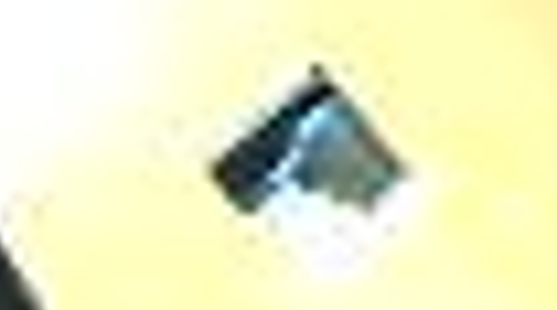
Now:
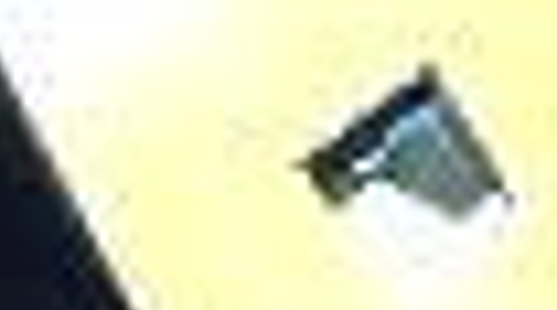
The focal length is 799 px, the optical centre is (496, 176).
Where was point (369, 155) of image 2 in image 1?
[276, 159]
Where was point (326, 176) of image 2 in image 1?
[236, 181]
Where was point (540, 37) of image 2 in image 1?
[438, 36]
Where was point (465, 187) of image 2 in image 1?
[372, 179]
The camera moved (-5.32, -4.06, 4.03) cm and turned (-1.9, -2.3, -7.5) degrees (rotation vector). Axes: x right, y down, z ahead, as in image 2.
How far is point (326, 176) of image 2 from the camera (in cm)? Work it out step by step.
Match in image 1: (236, 181)
Lens distortion: too large to triangulate
Depth by eye ≈ 57.4 cm
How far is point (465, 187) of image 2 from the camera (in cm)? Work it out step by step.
Match in image 1: (372, 179)
Lens distortion: small
Corrected for the turn = (372, 179) rotated by (1.9, 2.3, 7.5) degrees = (407, 139)
Parallax in x = 407 − 465 = -58 px
Pixels from centre = 407 − 496 = -89 px
Depth = (focal length × move right − pixels from centre × move ahead) / parallax = (799 × (-5.32) − (-89) × 4.03) / (-58) = (-4250.68 − (-358.67)) / (-58) = -3892.01 / (-58) = 67.1 cm
